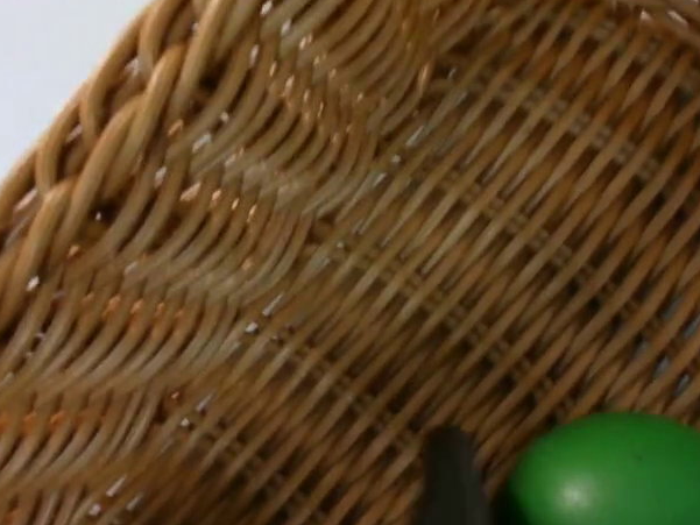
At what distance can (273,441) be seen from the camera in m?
0.146

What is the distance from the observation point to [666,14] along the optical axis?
0.147 metres

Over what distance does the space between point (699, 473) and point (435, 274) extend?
0.063 metres

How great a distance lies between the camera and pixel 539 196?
0.149 meters

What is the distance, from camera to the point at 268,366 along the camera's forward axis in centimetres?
14.7

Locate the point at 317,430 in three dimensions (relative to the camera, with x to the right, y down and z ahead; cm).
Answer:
(-0.7, 3.5, 14.5)

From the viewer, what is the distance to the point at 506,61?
0.154 meters

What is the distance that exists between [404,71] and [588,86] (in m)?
0.039

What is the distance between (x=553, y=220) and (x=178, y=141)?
0.256 ft

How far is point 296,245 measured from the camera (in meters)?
0.146

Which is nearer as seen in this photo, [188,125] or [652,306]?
[188,125]

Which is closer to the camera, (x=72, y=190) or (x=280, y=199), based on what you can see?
(x=72, y=190)

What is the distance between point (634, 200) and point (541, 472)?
0.221ft

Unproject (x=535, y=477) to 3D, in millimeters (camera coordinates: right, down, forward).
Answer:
(28, 33, 108)

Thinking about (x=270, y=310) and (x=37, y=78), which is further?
(x=37, y=78)

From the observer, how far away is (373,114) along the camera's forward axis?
14.7 cm

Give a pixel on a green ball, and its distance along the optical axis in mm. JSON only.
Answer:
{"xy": [614, 476], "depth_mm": 102}

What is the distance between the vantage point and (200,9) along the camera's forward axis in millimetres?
108
